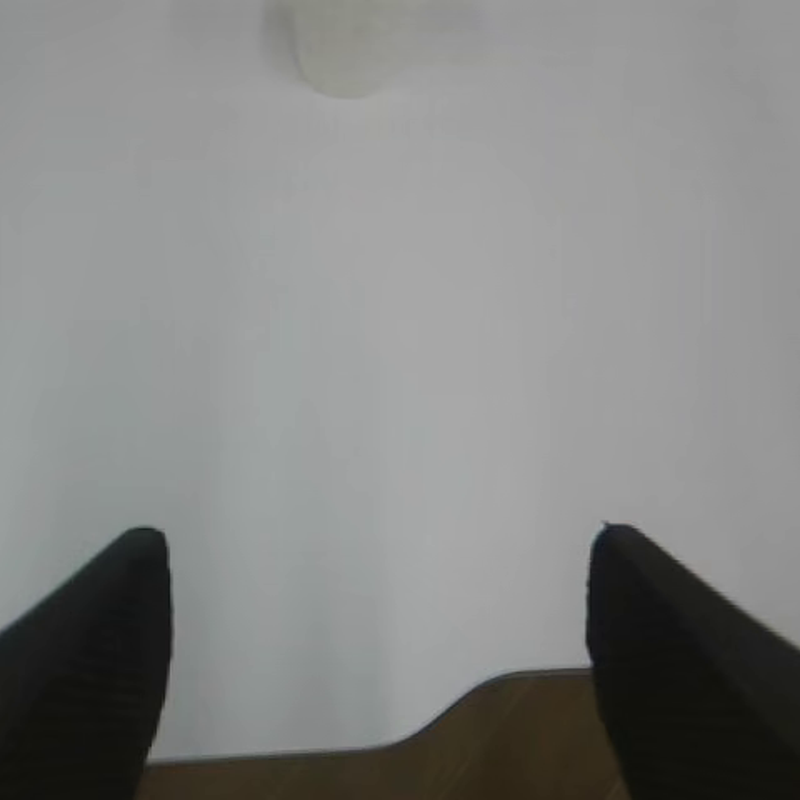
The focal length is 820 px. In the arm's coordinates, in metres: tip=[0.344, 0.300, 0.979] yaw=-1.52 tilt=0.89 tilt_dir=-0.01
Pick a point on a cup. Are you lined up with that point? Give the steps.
Cup: at (350, 47)
Going straight down, the gripper lands at: (325, 743)
Error right in the image ≈ 0.000 m
Error up in the image ≈ 0.320 m
Image right, in the arm's axes = (cos(yaw), sin(yaw)) = (cos(-1.52), sin(-1.52)) = (0.051, -0.999)
Image up, in the arm's axes = (-sin(yaw), cos(yaw)) = (0.999, 0.051)
Move = error right × image right + error up × image up = 0.000 × (0.051, -0.999) + 0.320 × (0.999, 0.051) = (0.320, 0.016) m
Goal = tip + move = (0.344, 0.300) + (0.320, 0.016) = (0.664, 0.316) m
Distance to move = √(0.320² + 0.016²) = 0.320 m
Lined up (within 0.02 m)? 0.320 ≥ 0.02, so no
